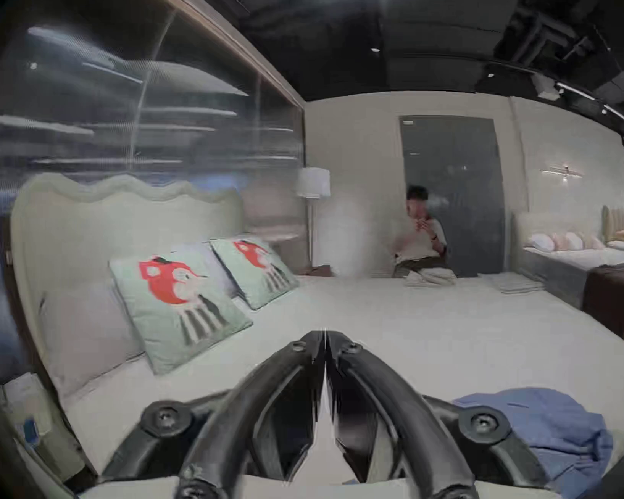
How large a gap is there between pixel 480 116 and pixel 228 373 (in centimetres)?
370.1

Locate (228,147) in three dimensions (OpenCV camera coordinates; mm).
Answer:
(-672, -794, 1524)

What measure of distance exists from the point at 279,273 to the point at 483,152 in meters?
3.02

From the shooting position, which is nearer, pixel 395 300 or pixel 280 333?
pixel 280 333

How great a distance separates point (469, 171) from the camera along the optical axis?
2243 millimetres

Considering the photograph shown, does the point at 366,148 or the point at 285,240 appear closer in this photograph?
the point at 285,240

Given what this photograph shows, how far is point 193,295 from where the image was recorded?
655 mm

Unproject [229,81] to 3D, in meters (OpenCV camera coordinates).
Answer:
(-0.745, -1.431, 1.423)

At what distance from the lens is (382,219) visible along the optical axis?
2743mm

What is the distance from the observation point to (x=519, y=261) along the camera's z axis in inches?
75.88

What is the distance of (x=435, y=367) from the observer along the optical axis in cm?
44.4

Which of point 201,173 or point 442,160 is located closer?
point 201,173

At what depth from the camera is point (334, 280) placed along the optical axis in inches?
53.29

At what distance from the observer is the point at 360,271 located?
292.5cm

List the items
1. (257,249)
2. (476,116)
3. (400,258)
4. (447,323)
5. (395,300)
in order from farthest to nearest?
(476,116) > (400,258) > (257,249) > (395,300) > (447,323)

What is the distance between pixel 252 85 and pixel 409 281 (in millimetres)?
2257

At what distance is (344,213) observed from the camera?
9.518 ft

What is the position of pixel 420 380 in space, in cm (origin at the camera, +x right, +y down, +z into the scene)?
(24.9, 31.6, 41.5)

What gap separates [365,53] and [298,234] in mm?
3046

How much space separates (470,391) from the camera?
325 millimetres

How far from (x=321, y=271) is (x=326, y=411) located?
1637 millimetres

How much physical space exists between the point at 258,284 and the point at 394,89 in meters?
3.12

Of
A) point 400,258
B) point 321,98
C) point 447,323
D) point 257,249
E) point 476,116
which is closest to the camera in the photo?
point 447,323
